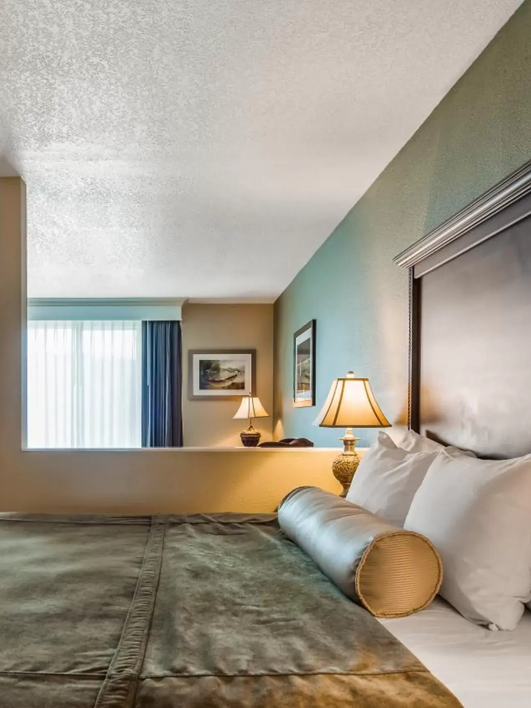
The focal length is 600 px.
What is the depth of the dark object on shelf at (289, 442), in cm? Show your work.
Edge pixels: (258, 443), (313, 443)
Real size ≈ 35.7 cm
Apparent size = 313 − 258 = 55 px
Distance = focal length × real size ÷ apparent size = 600 × 35.7 ÷ 55 = 389.5 cm
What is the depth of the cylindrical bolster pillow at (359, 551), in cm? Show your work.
Edge pixels: (276, 513), (438, 590)
Real size ≈ 41.2 cm
Apparent size = √((438 − 276)² + (590 − 513)²) = 179 px
Distance = focal length × real size ÷ apparent size = 600 × 41.2 ÷ 179 = 138.1 cm
